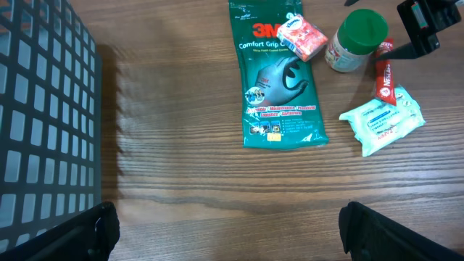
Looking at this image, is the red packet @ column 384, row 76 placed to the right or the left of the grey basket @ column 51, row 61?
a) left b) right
b)
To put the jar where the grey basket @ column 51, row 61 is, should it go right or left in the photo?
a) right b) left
b)
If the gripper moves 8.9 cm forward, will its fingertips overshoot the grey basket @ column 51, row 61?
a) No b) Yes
a)
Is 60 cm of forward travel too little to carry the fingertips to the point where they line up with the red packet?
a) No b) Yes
a)
